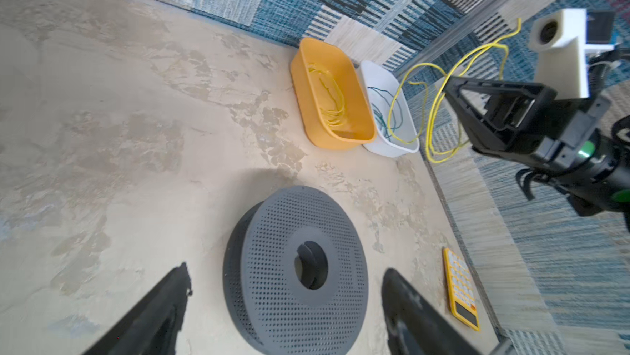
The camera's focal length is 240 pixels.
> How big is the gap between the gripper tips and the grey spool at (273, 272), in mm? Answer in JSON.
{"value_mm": 211}
